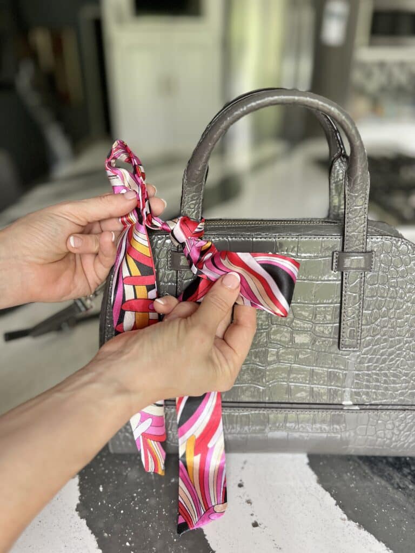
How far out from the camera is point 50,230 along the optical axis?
2.04 ft

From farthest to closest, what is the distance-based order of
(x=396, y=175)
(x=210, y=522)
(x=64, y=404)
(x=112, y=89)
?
1. (x=112, y=89)
2. (x=396, y=175)
3. (x=210, y=522)
4. (x=64, y=404)

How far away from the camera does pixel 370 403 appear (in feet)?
1.89

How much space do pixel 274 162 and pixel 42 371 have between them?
9.20 feet

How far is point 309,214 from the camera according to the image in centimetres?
192

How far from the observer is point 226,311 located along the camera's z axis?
1.55 ft

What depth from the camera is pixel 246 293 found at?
0.50 metres

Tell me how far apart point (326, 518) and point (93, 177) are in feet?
8.91

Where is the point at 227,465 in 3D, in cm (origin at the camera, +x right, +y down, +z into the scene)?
(3, 28, 59)

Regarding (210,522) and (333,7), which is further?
(333,7)

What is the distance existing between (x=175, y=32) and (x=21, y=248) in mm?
3591

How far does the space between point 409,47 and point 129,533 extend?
451 cm

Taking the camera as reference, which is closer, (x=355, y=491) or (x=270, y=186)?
(x=355, y=491)

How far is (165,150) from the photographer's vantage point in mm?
3877

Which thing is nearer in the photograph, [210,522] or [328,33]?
[210,522]

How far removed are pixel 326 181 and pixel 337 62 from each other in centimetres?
187

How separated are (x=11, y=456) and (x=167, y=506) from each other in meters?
0.27

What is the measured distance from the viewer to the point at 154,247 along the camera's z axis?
0.53 metres

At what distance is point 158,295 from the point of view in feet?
1.80

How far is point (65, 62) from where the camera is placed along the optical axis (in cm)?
353

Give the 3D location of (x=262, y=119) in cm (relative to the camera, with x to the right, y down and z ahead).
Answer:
(51, -145, 367)

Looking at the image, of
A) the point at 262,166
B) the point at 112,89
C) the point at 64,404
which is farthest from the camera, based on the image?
the point at 112,89

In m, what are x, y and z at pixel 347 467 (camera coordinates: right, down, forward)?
(0.21, 0.28, 0.59)
